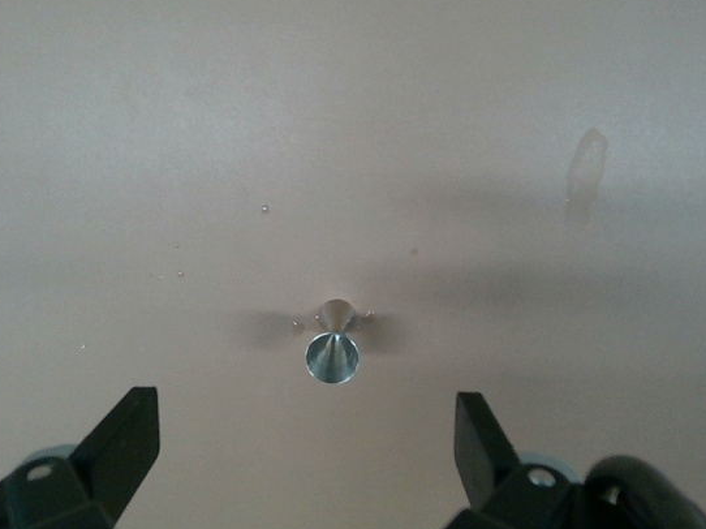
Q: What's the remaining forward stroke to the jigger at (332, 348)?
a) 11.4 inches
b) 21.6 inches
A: a
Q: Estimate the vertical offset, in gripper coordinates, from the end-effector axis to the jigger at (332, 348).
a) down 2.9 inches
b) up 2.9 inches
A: a
